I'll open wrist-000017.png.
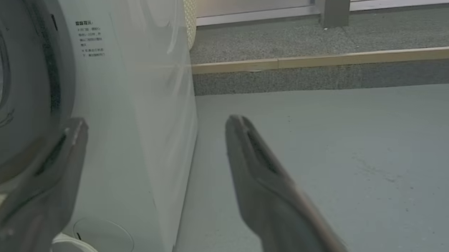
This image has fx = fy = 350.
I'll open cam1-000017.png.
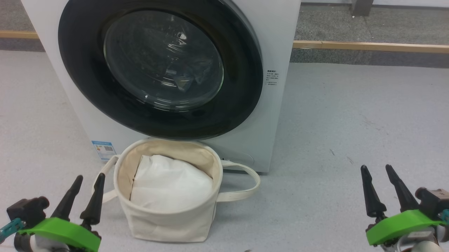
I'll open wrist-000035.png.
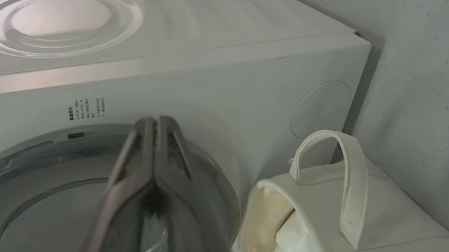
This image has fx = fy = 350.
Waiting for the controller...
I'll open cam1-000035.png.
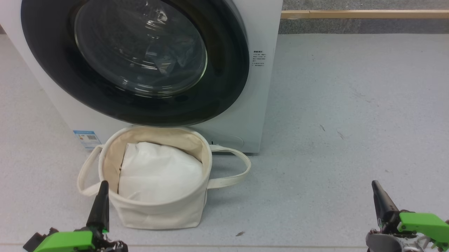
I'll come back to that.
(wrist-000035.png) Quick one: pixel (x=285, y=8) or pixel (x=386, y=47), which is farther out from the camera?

Pixel (x=285, y=8)

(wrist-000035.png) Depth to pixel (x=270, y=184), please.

55 cm

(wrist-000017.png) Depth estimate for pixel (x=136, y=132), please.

49 cm

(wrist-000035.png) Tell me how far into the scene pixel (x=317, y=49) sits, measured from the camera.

55 cm

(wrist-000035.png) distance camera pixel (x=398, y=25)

56 cm

